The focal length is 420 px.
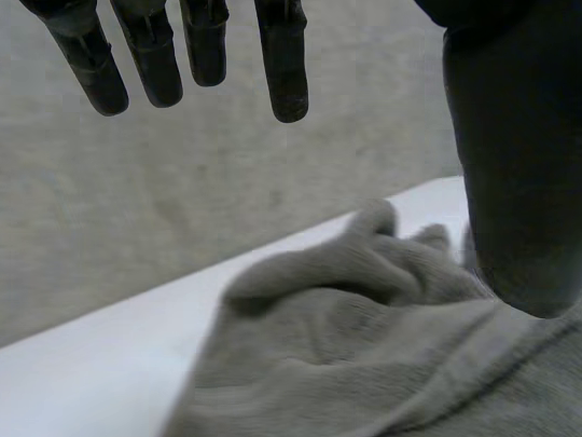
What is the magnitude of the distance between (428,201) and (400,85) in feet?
0.799

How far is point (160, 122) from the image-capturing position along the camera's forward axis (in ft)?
1.958

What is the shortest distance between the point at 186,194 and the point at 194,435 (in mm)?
399

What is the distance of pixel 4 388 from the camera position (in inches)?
17.20

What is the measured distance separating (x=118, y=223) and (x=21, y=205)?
0.117m

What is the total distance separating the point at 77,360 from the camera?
46.7cm

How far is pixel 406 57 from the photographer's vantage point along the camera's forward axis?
0.849 meters

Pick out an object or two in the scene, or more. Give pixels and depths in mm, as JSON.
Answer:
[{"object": "towel", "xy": [373, 357], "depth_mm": 308}]

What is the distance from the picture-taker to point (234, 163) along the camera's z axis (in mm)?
668

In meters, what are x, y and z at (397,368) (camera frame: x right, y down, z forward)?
(0.072, 0.102, 0.288)

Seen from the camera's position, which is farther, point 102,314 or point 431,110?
point 431,110

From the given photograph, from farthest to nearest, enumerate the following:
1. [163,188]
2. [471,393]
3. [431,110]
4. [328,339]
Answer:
[431,110]
[163,188]
[328,339]
[471,393]

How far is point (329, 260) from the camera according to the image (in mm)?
369

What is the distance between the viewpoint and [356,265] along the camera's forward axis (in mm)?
358

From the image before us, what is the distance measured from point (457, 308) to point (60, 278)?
1.591 ft

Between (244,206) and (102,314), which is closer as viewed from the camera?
(102,314)

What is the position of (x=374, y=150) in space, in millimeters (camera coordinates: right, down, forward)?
(163, -133, 830)

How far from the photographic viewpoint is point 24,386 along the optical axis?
0.436 meters
